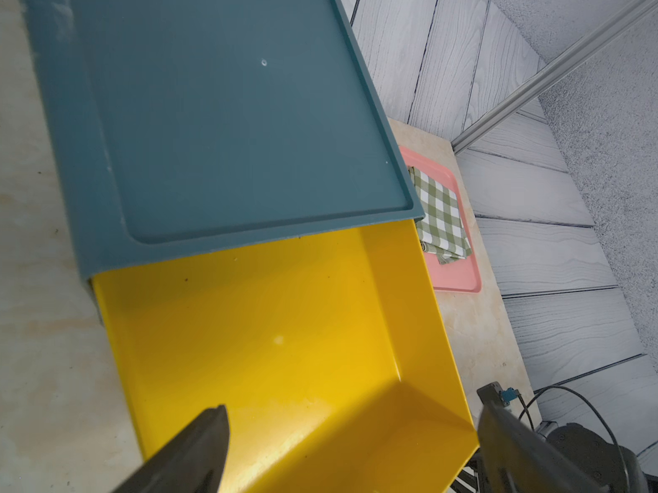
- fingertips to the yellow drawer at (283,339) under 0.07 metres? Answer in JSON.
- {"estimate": false}
